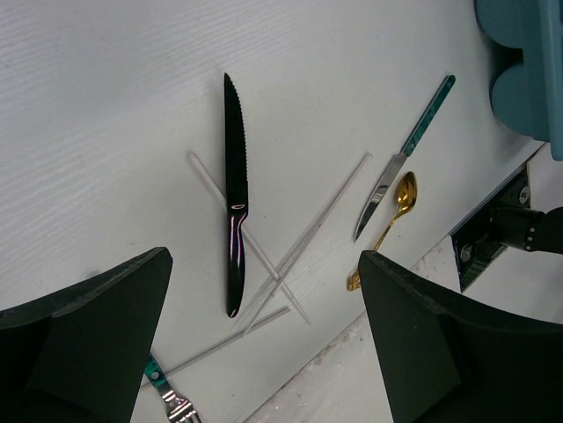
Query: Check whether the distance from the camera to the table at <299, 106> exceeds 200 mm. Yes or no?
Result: Yes
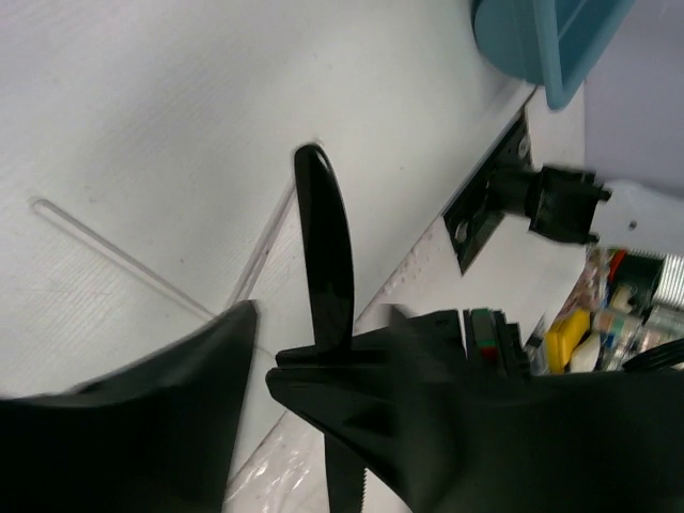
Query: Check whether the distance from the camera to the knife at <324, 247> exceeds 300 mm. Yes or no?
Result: No
